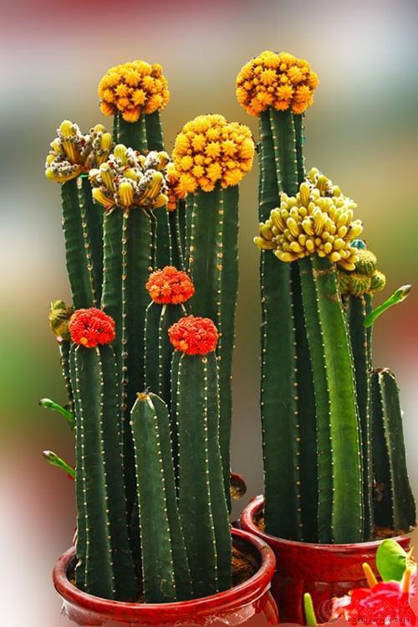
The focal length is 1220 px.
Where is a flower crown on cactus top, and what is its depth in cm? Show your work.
Pixel: (313, 224)
Edges: (260, 228), (359, 220)
Apparent size = √((359 − 260)² + (228 − 220)²) = 99 px
True size ≈ 9.2 cm
Distance from the camera = focal length × true size ÷ apparent size = 1220 × 9.2 ÷ 99 = 113.4 cm
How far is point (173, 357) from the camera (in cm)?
106.7
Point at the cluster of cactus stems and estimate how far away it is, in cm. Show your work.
Pixel: (150, 346)
Edges: (141, 62), (154, 602)
Apparent size = √((154 − 141)² + (602 − 62)²) = 540 px
True size ≈ 48.8 cm
Distance from the camera = focal length × true size ÷ apparent size = 1220 × 48.8 ÷ 540 = 110.3 cm
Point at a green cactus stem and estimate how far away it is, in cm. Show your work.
Pixel: (279, 345)
Edges: (276, 114), (282, 536)
Apparent size = √((282 − 276)² + (536 − 114)²) = 422 px
True size ≈ 41.6 cm
Distance from the camera = focal length × true size ÷ apparent size = 1220 × 41.6 ÷ 422 = 120.3 cm
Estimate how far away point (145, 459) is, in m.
1.04
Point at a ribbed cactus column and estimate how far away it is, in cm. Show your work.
Pixel: (283, 299)
Edges: (273, 54), (293, 537)
Apparent size = √((293 − 273)² + (537 − 54)²) = 483 px
True size ≈ 47.5 cm
Distance from the camera = focal length × true size ÷ apparent size = 1220 × 47.5 ÷ 483 = 120.0 cm
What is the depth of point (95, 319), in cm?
107.1
